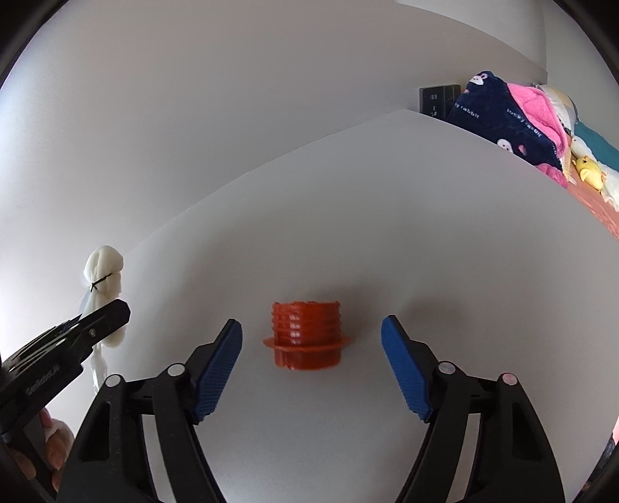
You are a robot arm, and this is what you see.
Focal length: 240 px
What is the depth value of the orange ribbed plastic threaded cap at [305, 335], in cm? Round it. 10 cm.
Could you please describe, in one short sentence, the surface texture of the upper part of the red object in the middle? It has raised horizontal ridges running around it.
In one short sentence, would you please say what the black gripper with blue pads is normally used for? It is normally used for grasping and picking up objects.
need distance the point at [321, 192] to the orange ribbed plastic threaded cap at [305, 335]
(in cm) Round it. 16 cm.
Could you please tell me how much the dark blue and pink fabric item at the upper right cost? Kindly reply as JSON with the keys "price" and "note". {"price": null, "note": "The price can't be told from the photo."}
